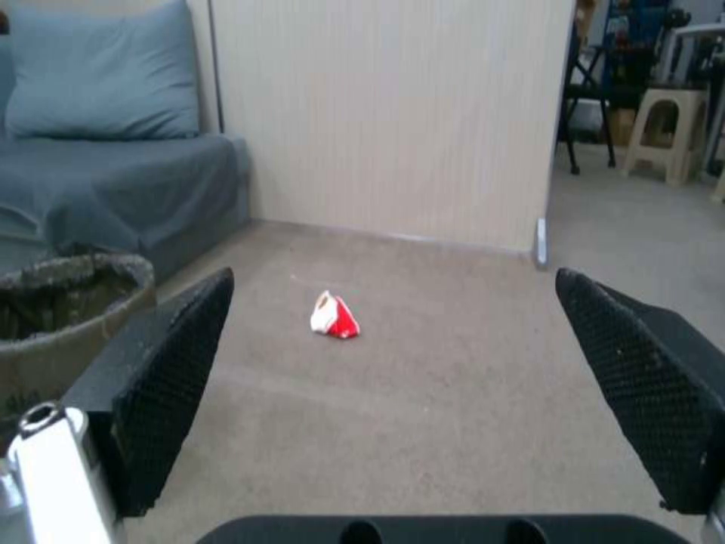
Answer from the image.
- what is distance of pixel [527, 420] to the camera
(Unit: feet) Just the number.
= 2.4
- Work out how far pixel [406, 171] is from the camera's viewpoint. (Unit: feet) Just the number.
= 4.9
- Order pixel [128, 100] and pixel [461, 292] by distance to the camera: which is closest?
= pixel [461, 292]
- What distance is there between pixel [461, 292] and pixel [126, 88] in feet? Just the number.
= 4.6
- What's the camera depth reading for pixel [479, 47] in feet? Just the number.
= 4.3
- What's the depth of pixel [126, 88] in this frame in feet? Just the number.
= 4.7
